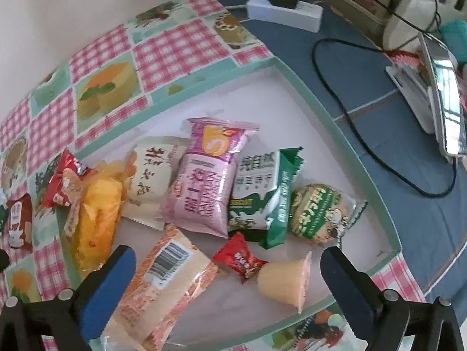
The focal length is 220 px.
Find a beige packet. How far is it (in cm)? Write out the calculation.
Pixel: (151, 177)
Edge pixels: (136, 222), (162, 136)
Apparent span = sqrt((162 - 136)^2 + (222 - 136)^2) = 90 px
Actual span: about 8.6 cm
Depth = focal length * actual span / apparent span = 220 * 8.6 / 90 = 21.0 cm
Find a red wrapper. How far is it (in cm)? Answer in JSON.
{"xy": [64, 177], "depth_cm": 18.6}
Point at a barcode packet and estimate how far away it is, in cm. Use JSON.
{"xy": [164, 285], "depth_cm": 13.9}
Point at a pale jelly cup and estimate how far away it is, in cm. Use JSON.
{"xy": [286, 280], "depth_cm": 14.3}
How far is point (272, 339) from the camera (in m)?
0.16
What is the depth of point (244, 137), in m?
0.19
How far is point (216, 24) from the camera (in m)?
0.29
